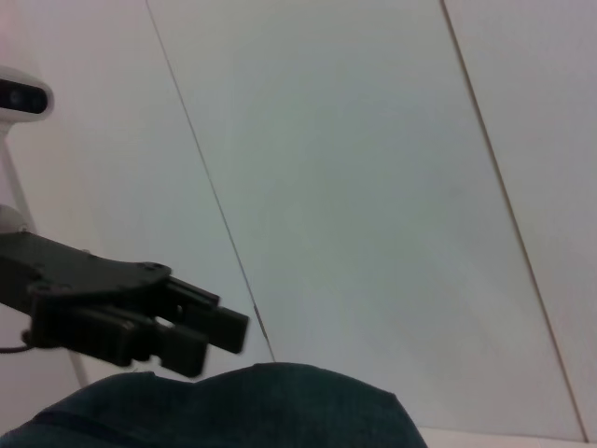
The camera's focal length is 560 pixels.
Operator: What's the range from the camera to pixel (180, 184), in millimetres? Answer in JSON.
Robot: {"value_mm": 754}
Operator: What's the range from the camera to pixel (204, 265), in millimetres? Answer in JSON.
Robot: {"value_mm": 772}
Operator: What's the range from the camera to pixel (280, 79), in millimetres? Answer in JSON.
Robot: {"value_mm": 548}
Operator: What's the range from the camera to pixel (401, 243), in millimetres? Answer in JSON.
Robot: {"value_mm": 501}
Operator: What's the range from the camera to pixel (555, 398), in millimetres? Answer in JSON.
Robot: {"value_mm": 438}
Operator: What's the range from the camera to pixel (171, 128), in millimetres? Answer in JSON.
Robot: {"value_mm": 726}
